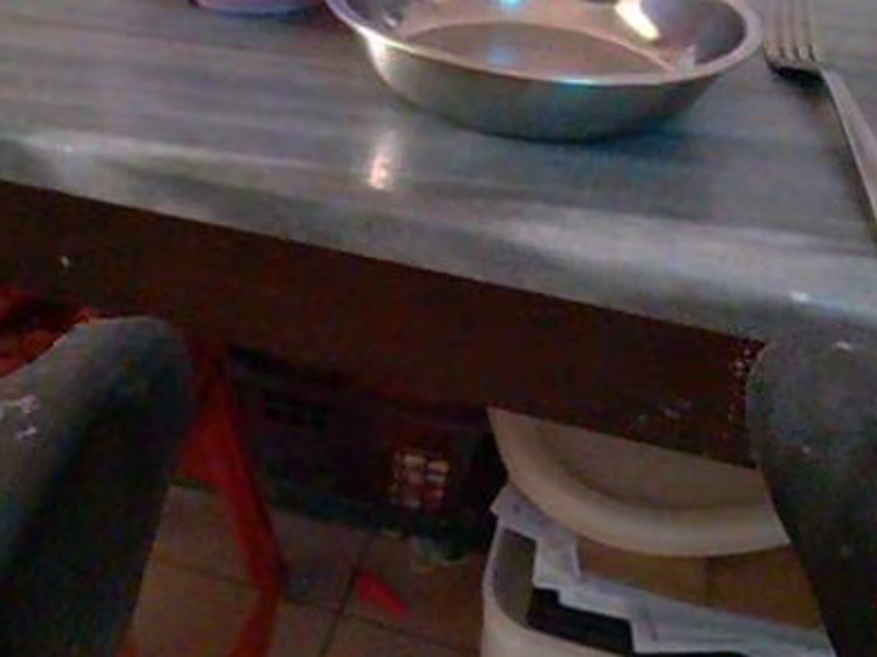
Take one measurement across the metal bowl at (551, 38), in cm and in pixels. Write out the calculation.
True span ~ 12.7 cm
Endpoints: (360, 38), (758, 38)
Span in pixels = 758 - 360 = 398 px
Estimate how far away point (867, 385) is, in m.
0.08
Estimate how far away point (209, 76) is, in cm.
30.0
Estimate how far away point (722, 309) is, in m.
0.23
